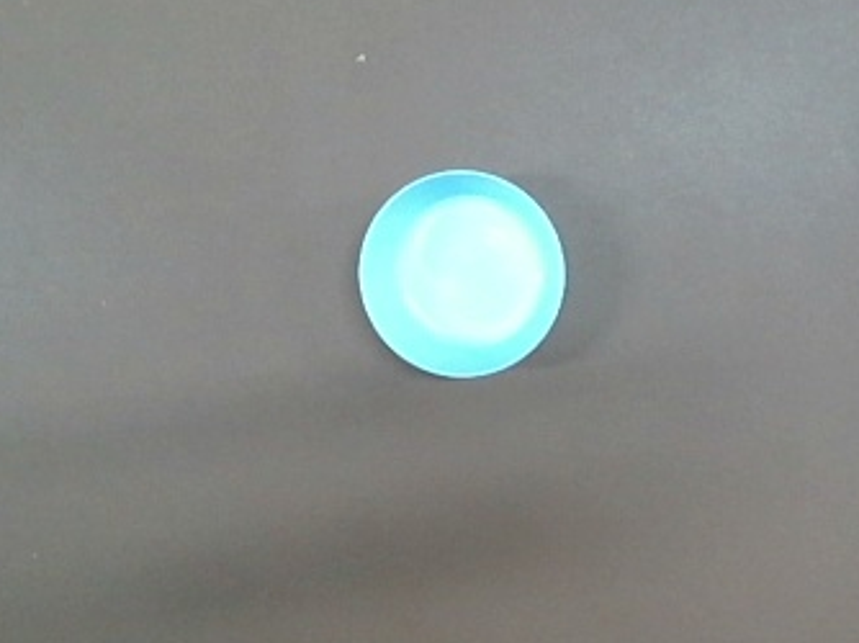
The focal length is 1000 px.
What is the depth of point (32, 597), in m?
0.648
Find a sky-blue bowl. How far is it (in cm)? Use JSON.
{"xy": [461, 273], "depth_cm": 59.8}
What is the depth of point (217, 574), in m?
0.640
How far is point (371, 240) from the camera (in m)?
0.577
